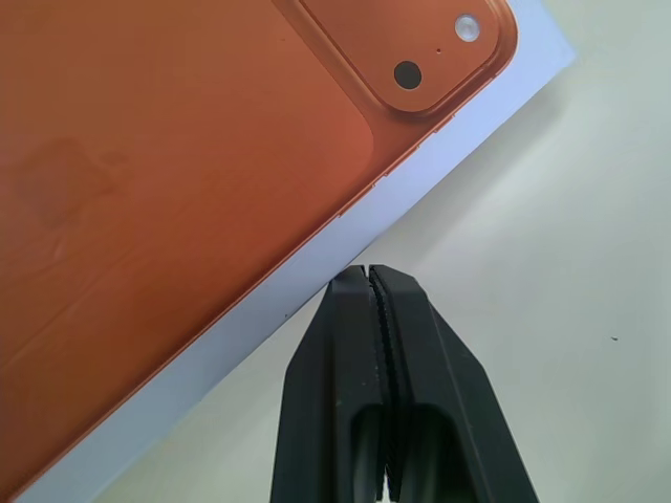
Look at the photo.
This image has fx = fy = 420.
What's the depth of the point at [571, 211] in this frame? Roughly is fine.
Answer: The camera is 0.14 meters from the point at [571, 211].
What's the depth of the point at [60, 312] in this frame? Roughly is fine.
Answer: The camera is 0.10 meters from the point at [60, 312].
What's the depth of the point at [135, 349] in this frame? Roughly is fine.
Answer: The camera is 0.10 meters from the point at [135, 349].
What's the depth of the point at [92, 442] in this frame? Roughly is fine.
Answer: The camera is 0.09 meters from the point at [92, 442].
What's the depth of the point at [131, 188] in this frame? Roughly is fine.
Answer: The camera is 0.10 meters from the point at [131, 188].
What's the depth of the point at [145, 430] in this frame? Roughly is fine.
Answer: The camera is 0.09 meters from the point at [145, 430].
